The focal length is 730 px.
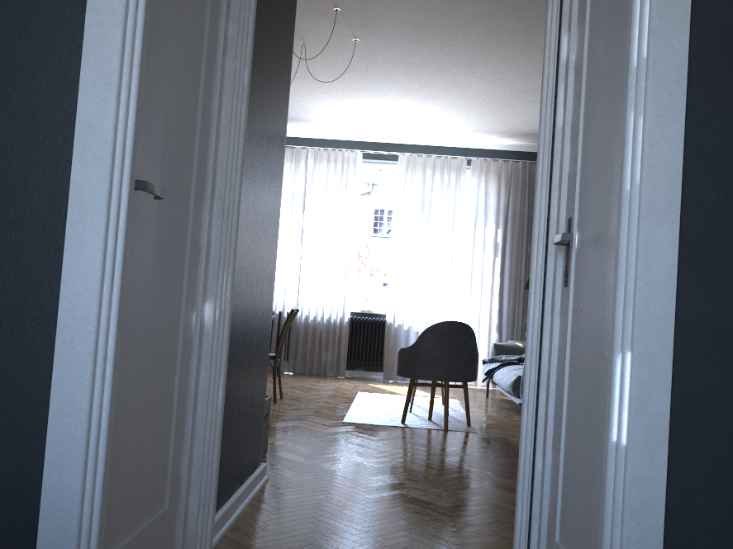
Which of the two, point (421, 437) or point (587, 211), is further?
point (421, 437)

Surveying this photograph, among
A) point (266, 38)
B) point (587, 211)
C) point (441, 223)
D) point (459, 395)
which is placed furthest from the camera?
point (441, 223)

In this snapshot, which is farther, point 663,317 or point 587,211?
point 587,211

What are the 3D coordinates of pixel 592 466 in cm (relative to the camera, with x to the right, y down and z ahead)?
(56, 47, 180)

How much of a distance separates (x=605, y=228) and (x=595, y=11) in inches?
27.4

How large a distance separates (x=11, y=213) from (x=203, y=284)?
0.88 m

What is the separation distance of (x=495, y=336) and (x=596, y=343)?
7.04 metres

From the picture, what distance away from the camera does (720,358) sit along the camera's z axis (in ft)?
4.55

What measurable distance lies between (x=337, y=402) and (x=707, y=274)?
535 cm

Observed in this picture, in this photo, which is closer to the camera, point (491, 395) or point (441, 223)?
point (491, 395)

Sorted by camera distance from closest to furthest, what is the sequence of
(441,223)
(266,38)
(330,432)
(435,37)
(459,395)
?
1. (266,38)
2. (330,432)
3. (435,37)
4. (459,395)
5. (441,223)

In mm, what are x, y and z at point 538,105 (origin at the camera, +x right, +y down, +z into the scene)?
(1716, -1691, 7284)

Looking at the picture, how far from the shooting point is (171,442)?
85.7 inches

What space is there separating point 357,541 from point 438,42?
424cm

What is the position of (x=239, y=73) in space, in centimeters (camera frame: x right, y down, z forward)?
(-42, -66, 241)

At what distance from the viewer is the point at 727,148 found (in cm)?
141

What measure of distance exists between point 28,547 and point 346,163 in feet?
25.7

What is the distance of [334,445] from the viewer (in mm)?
4522

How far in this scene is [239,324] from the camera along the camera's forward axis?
2842 millimetres

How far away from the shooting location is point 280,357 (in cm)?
636

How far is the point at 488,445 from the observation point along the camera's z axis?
4896 millimetres

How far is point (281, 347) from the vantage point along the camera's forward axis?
635cm

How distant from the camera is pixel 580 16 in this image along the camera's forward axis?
225 cm
